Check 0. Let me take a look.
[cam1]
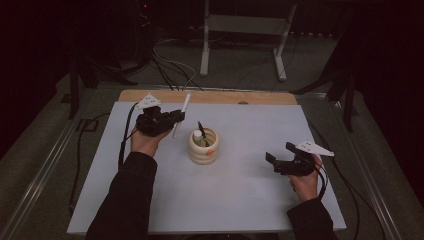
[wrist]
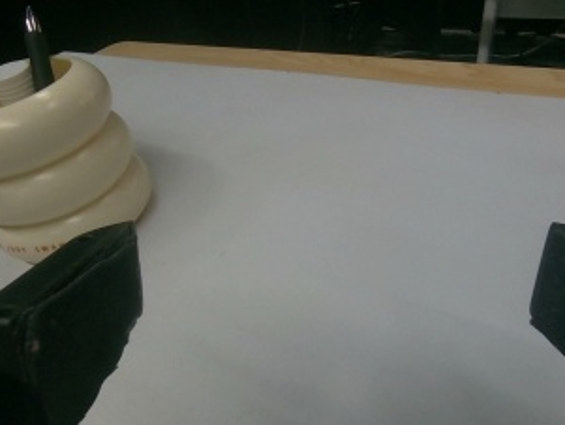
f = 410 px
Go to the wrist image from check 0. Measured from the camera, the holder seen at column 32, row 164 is 209 mm away.
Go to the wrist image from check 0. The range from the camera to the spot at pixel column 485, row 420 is 150 mm.
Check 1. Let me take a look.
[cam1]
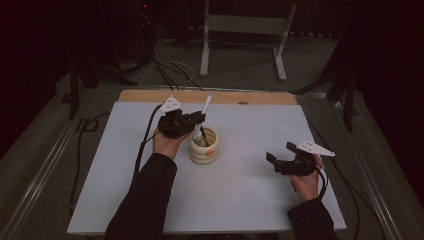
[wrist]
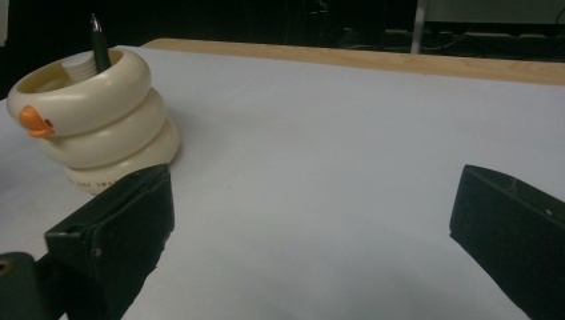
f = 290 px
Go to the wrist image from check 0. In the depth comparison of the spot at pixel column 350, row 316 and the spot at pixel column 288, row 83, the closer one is the spot at pixel column 350, row 316.
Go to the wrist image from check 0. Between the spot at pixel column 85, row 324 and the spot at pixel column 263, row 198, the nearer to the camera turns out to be the spot at pixel column 85, row 324.
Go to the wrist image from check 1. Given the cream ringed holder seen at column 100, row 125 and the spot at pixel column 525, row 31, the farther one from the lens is the spot at pixel column 525, row 31.
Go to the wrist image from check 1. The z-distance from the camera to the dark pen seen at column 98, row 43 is 243 mm.
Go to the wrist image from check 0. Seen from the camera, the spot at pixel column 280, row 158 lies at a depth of 305 mm.
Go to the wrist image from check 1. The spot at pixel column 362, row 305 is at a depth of 158 mm.
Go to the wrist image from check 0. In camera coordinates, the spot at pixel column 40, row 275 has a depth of 67 mm.
